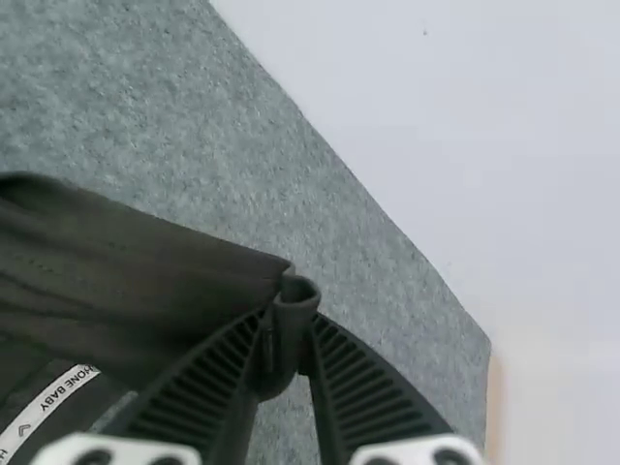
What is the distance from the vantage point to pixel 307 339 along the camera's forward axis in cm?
12.1

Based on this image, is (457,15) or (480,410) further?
(480,410)

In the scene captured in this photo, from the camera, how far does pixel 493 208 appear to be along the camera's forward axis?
0.395 meters

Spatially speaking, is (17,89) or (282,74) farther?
(282,74)

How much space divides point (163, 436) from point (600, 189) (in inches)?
14.70

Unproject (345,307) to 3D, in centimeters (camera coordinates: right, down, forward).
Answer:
(3.3, 6.6, 36.7)

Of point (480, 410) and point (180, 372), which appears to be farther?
point (480, 410)

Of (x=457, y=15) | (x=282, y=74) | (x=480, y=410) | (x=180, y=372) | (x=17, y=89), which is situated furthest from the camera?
(x=480, y=410)

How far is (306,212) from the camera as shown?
36.7 cm

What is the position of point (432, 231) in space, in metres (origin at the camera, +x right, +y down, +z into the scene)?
(0.127, 0.002, 0.443)

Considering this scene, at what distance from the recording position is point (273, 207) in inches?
13.49

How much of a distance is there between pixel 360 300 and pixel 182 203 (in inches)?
7.07

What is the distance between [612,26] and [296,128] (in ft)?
0.759

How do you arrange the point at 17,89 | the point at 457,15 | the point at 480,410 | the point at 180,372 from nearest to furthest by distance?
the point at 180,372 → the point at 17,89 → the point at 457,15 → the point at 480,410

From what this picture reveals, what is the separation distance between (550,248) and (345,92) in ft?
0.768

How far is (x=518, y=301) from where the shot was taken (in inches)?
18.43

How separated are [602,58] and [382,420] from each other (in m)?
0.301

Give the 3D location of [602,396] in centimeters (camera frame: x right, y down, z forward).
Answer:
(30.2, 17.1, 44.7)

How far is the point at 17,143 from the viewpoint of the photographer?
0.228 meters

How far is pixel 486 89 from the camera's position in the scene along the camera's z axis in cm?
32.1

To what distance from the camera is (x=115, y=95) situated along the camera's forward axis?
274 millimetres

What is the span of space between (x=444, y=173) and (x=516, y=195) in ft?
0.204

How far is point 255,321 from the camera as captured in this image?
0.407 ft
